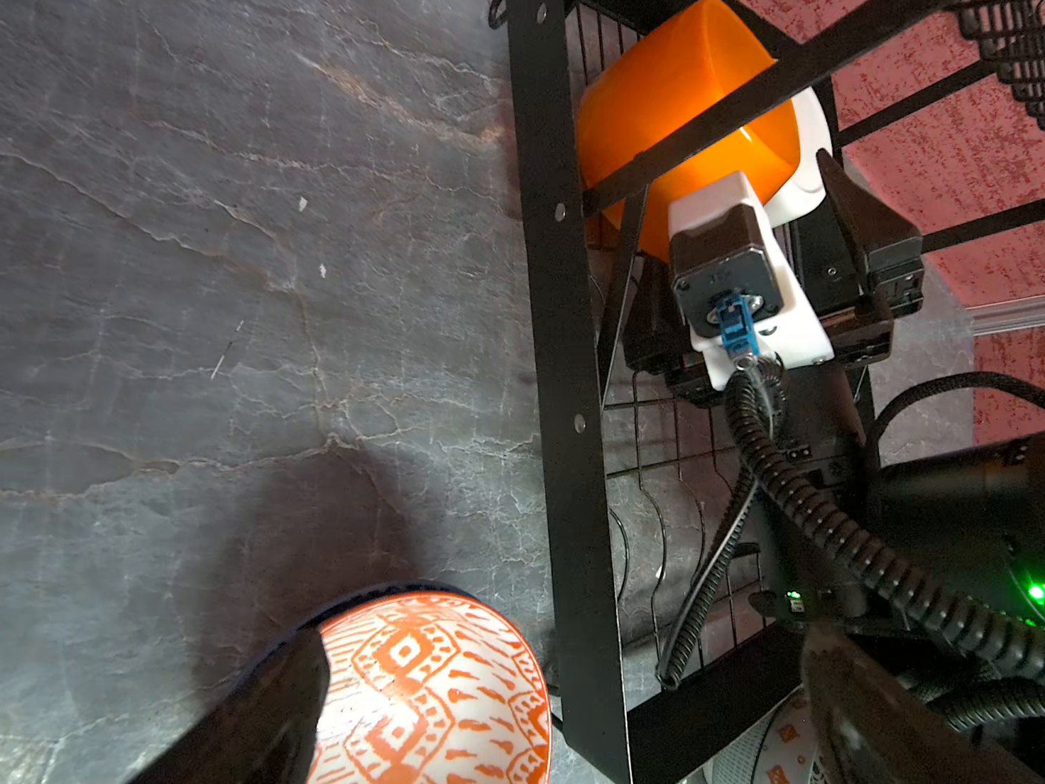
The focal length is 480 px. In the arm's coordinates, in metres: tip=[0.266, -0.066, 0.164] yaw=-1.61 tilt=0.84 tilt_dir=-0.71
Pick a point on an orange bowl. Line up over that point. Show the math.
Orange bowl: at (701, 55)
Spot straight below the gripper: (364, 544)
Gap right in the image ≈ 0.108 m
Gap up in the image ≈ 0.208 m
Image right, in the arm's axes = (cos(yaw), sin(yaw)) = (cos(-1.61), sin(-1.61)) = (-0.039, -0.999)
Image up, in the arm's axes = (-sin(yaw), cos(yaw)) = (0.999, -0.039)
Move = gap right × image right + gap up × image up = 0.108 × (-0.039, -0.999) + 0.208 × (0.999, -0.039) = (0.204, -0.116) m
Target = tip + move = (0.266, -0.066) + (0.204, -0.116) = (0.470, -0.182) m
Length of the move = √(0.204² + (-0.116)²) = 0.235 m
Lined up before moving (within 0.02 m)? 0.235 ≥ 0.02, so no
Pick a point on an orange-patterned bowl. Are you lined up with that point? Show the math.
Orange-patterned bowl: at (436, 717)
Spot straight below the gripper: (364, 544)
Gap right in the image ≈ 0.026 m
Gap up in the image ≈ -0.064 m
Image right, in the arm's axes = (cos(yaw), sin(yaw)) = (cos(-1.61), sin(-1.61)) = (-0.039, -0.999)
Image up, in the arm's axes = (-sin(yaw), cos(yaw)) = (0.999, -0.039)
Move = gap right × image right + gap up × image up = 0.026 × (-0.039, -0.999) + (-0.064) × (0.999, -0.039) = (-0.065, -0.023) m
Target = tip + move = (0.266, -0.066) + (-0.065, -0.023) = (0.201, -0.089) m
Length of the move = √((-0.065)² + (-0.023)²) = 0.069 m
Lined up (within 0.02 m)? 0.069 ≥ 0.02, so no
